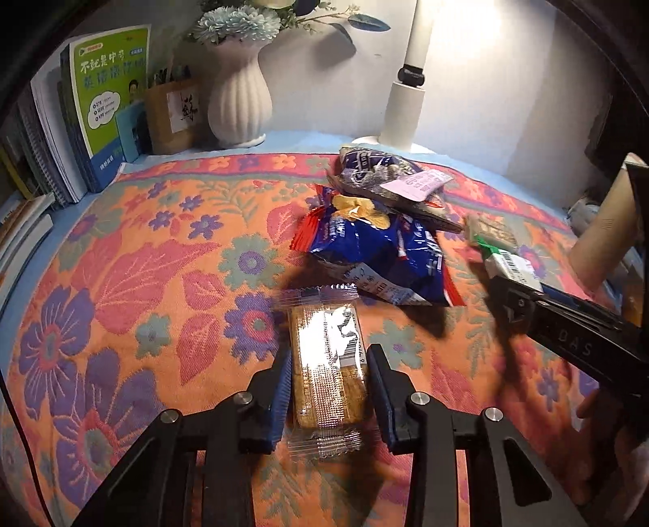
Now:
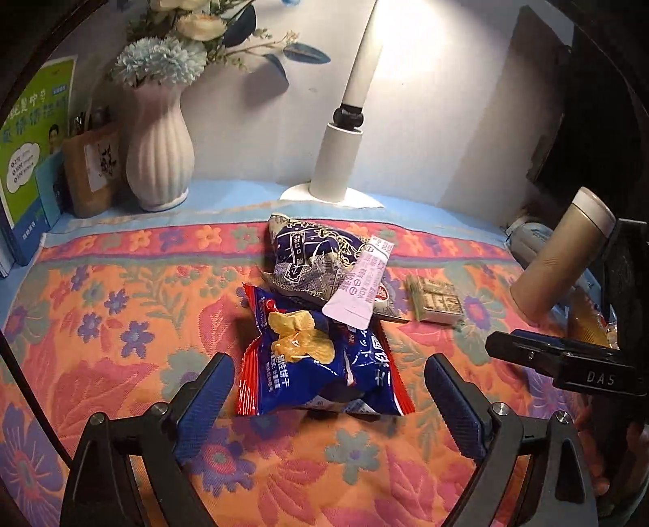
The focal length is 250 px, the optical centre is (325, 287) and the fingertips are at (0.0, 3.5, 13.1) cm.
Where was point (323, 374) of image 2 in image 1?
[377, 238]
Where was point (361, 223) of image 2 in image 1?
[424, 164]
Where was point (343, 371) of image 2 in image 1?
[396, 243]
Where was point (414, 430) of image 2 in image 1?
[463, 340]
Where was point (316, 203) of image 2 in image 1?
[383, 146]
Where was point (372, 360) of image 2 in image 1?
[425, 246]
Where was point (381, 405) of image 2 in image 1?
[432, 295]
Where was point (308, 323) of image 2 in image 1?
[368, 205]
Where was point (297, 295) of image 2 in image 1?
[361, 193]
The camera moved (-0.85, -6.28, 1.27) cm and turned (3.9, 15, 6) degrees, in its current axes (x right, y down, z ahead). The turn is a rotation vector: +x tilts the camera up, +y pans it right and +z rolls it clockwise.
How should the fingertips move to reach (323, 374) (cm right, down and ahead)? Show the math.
Match in image 1: (377, 238)
Lens distortion: small
Corrected for the turn = (377, 238) rotated by (-3.9, -15, -6) degrees = (306, 255)
Shift in y = 255 − 374 = -119 px
Pixels from centre = 255 − 287 = -32 px
Depth = (focal length × move down − pixels from centre × move ahead) / shift = (250 × (-6.28) − (-32) × 1.27) / (-119) = (-1570 − (-40.64)) / (-119) = -1529.36 / (-119) = 12.9 cm
Right of the camera ≈ -0.1 cm
Down from the camera ≈ 4.7 cm
From the fingertips = (right, down, depth) − fingertips = (-0.1, 4.7, 12.9) − (0.0, 3.5, 13.1) = (-0.1, 1.2, -0.2) cm
Is that point where the fingertips would close? maybe
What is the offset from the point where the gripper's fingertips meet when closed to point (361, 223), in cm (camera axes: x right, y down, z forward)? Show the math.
Match in image 1: (424, 164)
Lens distortion: too large to triangulate
Estimated depth ≈ 26.5 cm
Right of the camera = (x − centre x) × depth / focal length = (361 − 325) × 26.5 / 250 = 3.8 cm
Down from the camera = (y − centre y) × depth / focal length = (223 − 287) × 26.5 / 250 = -6.8 cm
From the fingertips = (right, down, depth) − fingertips = (3.8, -6.8, 26.5) − (0.0, 3.5, 13.1) = (3.8, -10.3, 13.4) cm
Is that point where the fingertips would close? no
